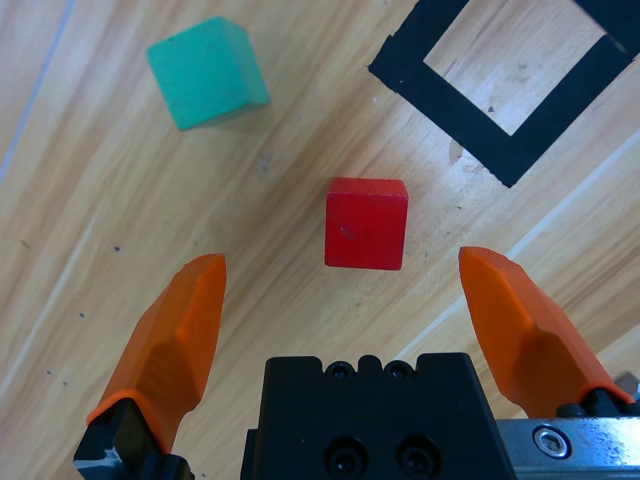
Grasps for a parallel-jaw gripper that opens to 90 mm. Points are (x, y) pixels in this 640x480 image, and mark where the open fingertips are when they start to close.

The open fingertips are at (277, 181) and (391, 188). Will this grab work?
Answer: No

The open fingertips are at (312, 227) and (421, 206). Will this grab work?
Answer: Yes

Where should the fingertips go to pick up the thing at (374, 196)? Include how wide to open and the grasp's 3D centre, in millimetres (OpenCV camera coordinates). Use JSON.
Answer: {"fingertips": [[311, 212], [420, 217]], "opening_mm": 62, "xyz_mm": [26, -16, 225]}

